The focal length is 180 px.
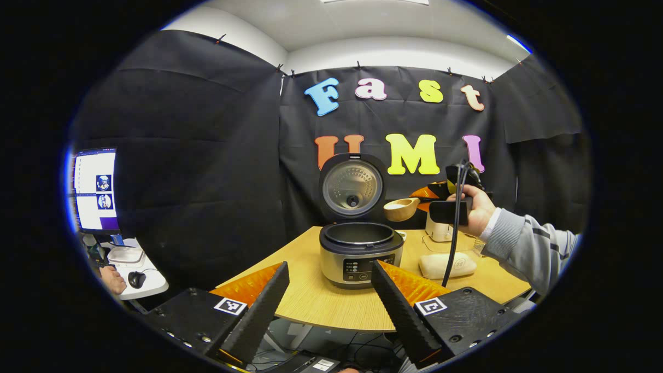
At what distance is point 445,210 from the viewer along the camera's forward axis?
243mm

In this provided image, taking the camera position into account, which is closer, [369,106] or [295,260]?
[295,260]

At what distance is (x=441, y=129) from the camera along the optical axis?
90.7cm

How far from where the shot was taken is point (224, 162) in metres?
0.76

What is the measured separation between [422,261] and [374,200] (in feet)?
0.94

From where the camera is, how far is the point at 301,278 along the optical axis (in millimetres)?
442

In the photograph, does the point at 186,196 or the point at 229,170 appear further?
the point at 229,170

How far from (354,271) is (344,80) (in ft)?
4.30

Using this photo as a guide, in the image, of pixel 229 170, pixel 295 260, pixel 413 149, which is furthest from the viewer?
pixel 413 149

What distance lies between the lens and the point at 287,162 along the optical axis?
3.583 ft

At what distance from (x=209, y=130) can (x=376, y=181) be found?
81.7cm

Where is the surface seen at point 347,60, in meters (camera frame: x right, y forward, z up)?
(0.126, 1.072, 1.178)

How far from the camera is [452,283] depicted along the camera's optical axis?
316mm

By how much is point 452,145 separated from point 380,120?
1.636ft

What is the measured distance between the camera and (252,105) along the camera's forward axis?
2.879 ft

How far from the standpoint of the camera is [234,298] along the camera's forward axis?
0.237 ft

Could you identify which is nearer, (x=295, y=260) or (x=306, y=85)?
(x=295, y=260)

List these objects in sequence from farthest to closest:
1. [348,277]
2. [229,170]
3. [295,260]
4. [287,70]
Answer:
[287,70] > [229,170] > [295,260] > [348,277]

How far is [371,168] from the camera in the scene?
59.0 centimetres

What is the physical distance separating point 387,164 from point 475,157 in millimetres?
606

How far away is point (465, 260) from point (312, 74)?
1.57 metres

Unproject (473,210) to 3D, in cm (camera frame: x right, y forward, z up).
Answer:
(22.3, 20.5, -4.2)

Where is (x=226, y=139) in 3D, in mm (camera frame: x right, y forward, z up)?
(-546, 753, 278)
